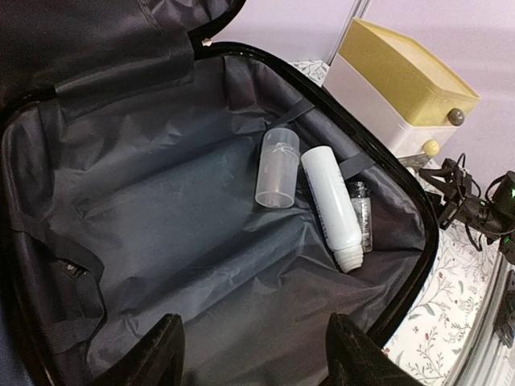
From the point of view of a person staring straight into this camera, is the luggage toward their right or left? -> right
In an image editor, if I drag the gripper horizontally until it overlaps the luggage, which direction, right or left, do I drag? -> left
